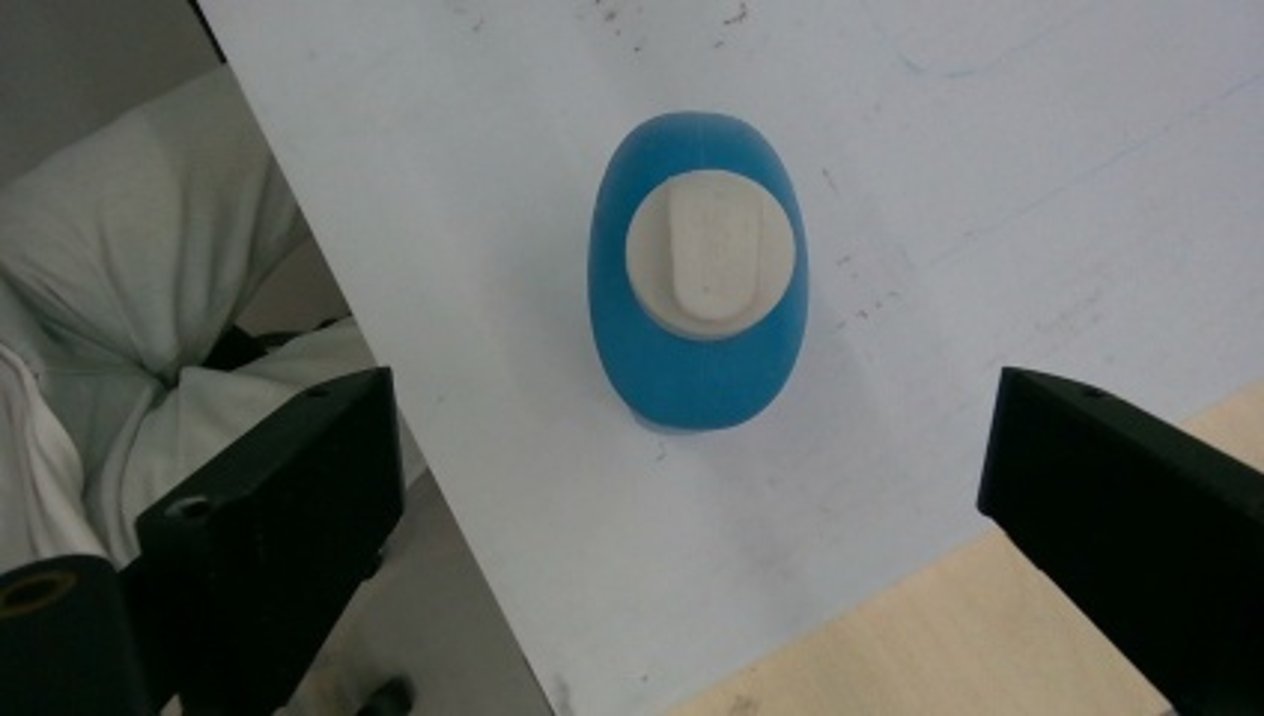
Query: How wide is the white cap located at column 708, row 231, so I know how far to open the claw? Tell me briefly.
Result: The true width of the white cap located at column 708, row 231 is 3.2 cm.
